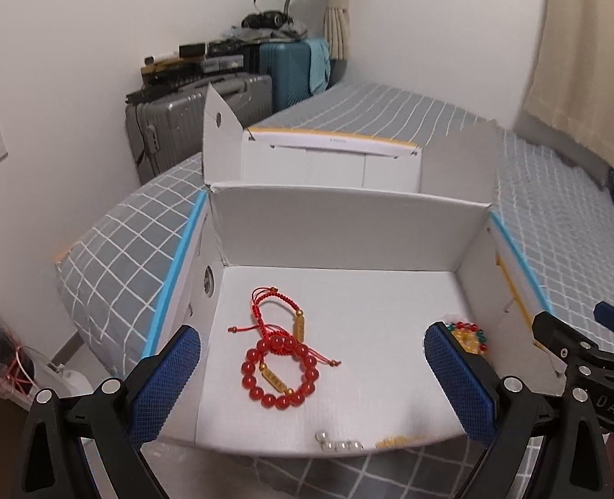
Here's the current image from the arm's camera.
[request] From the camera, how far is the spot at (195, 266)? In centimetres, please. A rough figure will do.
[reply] 23 centimetres.
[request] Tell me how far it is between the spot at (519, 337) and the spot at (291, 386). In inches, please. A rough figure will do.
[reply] 10 inches.
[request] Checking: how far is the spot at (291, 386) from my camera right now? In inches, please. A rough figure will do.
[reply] 10 inches.
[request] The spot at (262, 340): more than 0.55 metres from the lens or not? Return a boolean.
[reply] False
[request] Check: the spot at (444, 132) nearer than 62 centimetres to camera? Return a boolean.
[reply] False
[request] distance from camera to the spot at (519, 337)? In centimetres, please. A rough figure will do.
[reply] 22 centimetres.
